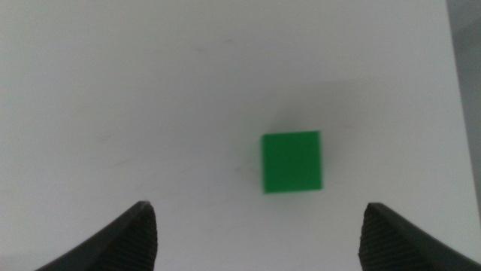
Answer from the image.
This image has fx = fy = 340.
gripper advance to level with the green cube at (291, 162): 187 mm
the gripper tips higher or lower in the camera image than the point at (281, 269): higher
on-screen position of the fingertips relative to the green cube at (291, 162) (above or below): below
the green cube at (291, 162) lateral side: right
